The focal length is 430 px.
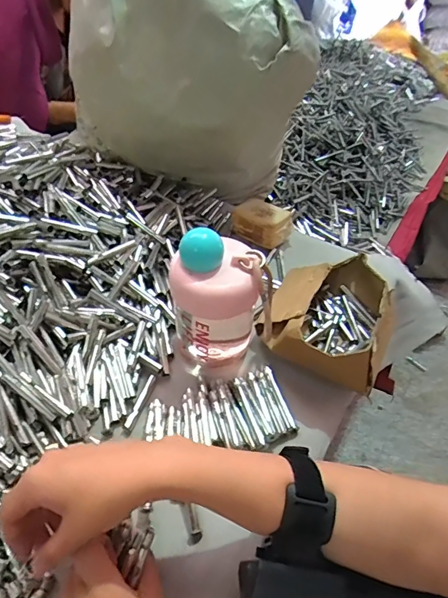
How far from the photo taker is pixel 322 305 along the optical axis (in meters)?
0.559

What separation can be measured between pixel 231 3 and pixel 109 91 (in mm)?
215

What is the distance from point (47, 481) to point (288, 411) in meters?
0.249

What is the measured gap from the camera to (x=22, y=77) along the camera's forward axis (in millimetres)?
1175

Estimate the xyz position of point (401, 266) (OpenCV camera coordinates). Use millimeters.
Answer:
(281, -51, 685)

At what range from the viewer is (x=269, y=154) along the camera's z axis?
747 millimetres

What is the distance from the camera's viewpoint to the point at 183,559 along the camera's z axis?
35.8cm

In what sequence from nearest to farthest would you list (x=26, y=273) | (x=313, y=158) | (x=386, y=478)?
1. (x=386, y=478)
2. (x=26, y=273)
3. (x=313, y=158)

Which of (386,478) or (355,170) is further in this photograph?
(355,170)

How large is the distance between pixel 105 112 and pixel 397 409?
109.2 cm

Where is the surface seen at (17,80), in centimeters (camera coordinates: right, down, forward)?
(-56.4, -59.8, 118.2)

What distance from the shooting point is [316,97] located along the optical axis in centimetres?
120.6

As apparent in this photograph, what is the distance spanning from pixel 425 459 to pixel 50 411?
3.456 feet

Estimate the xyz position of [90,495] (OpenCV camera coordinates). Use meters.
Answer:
(-0.085, 0.126, 0.277)

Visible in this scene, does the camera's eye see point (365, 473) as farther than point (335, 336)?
No

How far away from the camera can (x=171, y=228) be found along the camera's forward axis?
0.643 m

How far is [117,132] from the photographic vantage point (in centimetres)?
67.6

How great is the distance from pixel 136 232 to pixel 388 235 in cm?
75.2

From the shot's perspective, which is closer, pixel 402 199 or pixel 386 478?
pixel 386 478

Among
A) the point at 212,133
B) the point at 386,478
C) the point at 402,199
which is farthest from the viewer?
the point at 402,199

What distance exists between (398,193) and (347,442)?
0.710m

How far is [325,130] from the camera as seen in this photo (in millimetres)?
1121

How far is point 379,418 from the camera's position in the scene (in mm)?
1235
